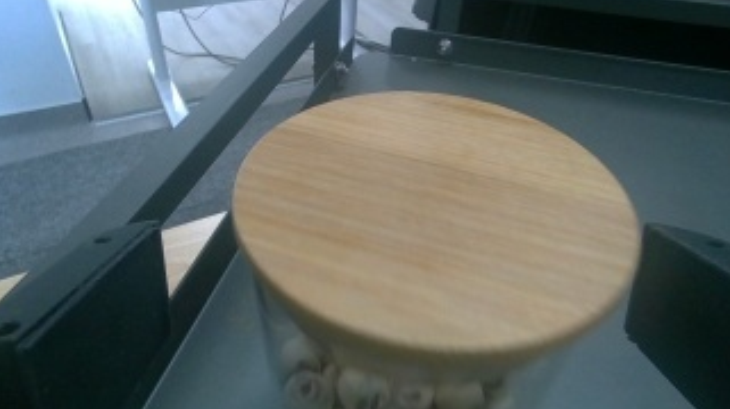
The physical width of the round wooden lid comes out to 6 cm.
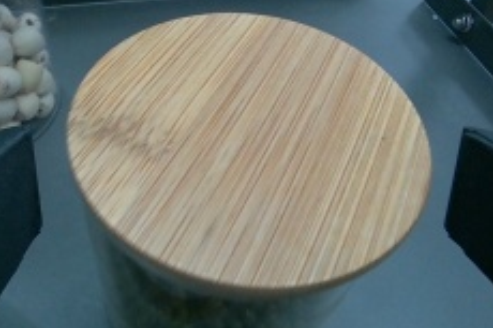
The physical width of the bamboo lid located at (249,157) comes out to 6 cm.
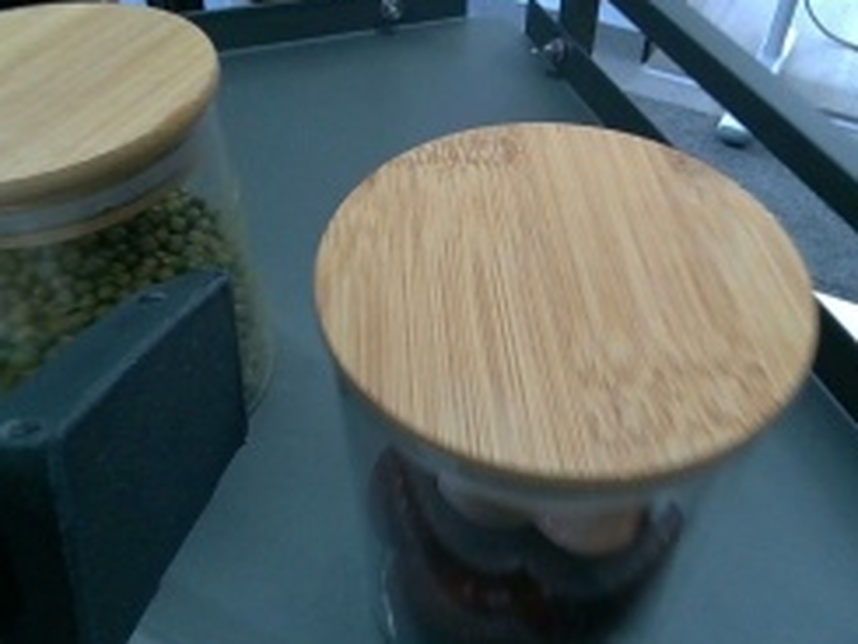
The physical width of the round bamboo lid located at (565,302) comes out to 6 cm.
